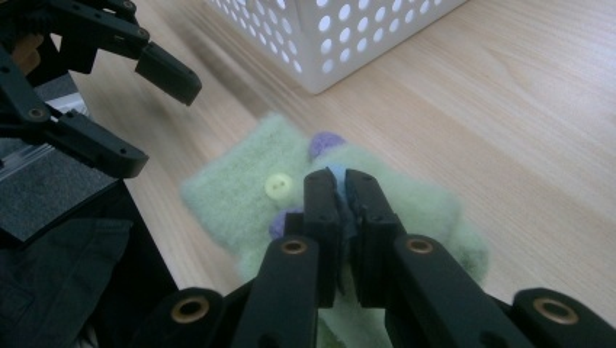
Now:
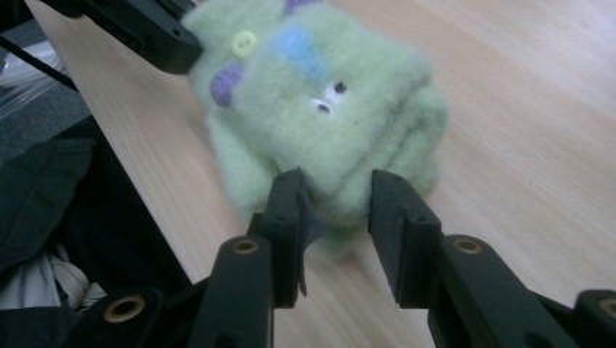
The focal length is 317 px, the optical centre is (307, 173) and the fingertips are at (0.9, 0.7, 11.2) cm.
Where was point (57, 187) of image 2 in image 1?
[94, 270]
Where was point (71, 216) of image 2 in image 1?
[105, 303]
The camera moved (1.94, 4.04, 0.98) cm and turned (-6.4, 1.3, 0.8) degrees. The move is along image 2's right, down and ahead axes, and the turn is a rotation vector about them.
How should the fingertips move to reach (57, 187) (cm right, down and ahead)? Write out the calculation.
In image 1: (94, 270)
Lens distortion: small
Corrected for the turn = (94, 270) rotated by (6.4, -1.3, -0.8) degrees = (91, 237)
Disparity in y = 237 - 187 = 50 px
Pixels from centre = 237 - 173 = 64 px
Depth = (focal length × move down - pixels from centre × move ahead) / disparity = (317 × 4.04 - 64 × 0.98) / 50 = (1280.68 - 62.72) / 50 = 1217.96 / 50 = 24.4 cm
Right of the camera ≈ -19.5 cm
Down from the camera ≈ 1.1 cm
Offset = (right, down, depth) - fingertips = (-19.5, 1.1, 24.4) - (0.9, 0.7, 11.2) = (-20.4, 0.4, 13.2) cm
Would the fingertips close on that exact spot? no
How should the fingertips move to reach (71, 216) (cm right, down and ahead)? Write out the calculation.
In image 1: (105, 303)
Lens distortion: small
Corrected for the turn = (105, 303) rotated by (6.4, -1.3, -0.8) degrees = (104, 268)
Disparity in y = 268 - 216 = 52 px
Pixels from centre = 268 - 173 = 95 px
Depth = (focal length × move down - pixels from centre × move ahead) / disparity = (317 × 4.04 - 95 × 0.98) / 52 = (1280.68 - 93.1) / 52 = 1187.58 / 52 = 22.8 cm
Right of the camera ≈ -17.1 cm
Down from the camera ≈ 3.2 cm
Offset = (right, down, depth) - fingertips = (-17.1, 3.2, 22.8) - (0.9, 0.7, 11.2) = (-18.0, 2.5, 11.6) cm
Would the fingertips close on that exact spot? no
